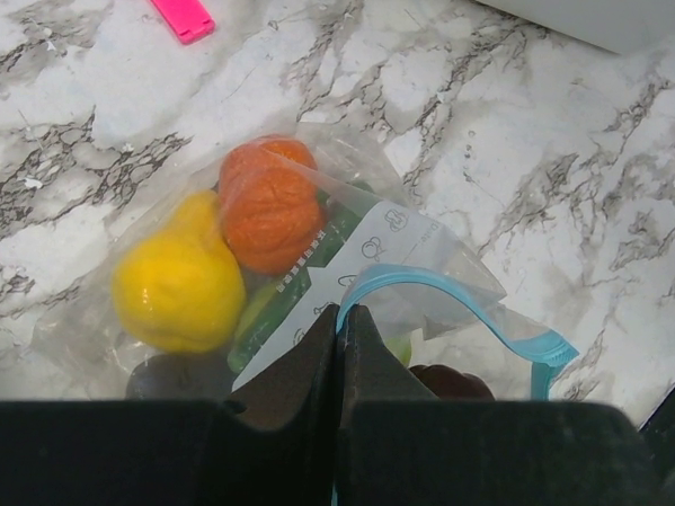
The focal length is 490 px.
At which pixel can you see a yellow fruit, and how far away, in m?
(176,284), 0.248 m

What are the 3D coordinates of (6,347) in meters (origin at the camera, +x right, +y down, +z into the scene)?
(-0.181, 0.052, 0.276)

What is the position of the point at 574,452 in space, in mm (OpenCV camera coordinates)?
(15, 13, 30)

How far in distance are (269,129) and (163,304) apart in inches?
5.66

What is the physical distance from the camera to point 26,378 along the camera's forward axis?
0.28 metres

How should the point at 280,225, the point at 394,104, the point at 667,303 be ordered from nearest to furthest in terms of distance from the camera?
the point at 280,225 → the point at 394,104 → the point at 667,303

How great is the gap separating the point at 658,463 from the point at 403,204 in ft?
0.97

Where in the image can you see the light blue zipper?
(469, 302)

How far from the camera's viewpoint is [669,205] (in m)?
0.42

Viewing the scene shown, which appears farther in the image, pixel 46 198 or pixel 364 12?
pixel 364 12

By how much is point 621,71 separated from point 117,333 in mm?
458

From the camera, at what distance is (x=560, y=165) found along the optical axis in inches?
15.41

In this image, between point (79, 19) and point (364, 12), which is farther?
point (364, 12)

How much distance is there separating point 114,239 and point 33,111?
8.9 centimetres

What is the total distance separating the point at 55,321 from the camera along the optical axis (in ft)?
0.93

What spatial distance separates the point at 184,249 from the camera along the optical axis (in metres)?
0.26

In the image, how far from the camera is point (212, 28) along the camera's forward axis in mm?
328

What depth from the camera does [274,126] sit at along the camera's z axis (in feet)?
1.09

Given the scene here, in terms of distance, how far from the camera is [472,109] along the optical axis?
0.38 meters
